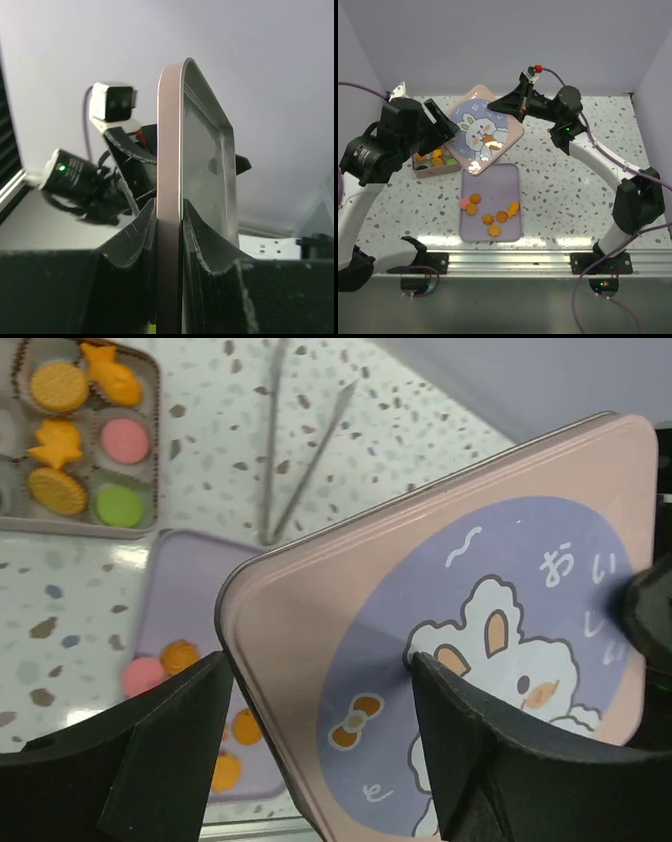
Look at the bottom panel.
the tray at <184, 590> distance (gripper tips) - 36cm
